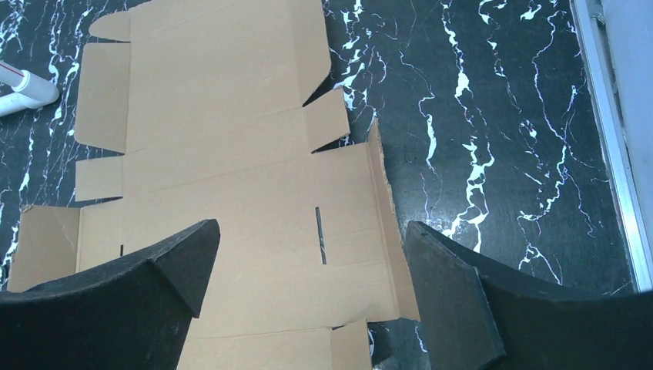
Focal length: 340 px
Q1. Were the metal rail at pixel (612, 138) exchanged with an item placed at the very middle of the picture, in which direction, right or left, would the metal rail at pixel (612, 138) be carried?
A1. left

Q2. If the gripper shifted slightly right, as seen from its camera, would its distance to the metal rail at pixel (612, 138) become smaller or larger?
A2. smaller

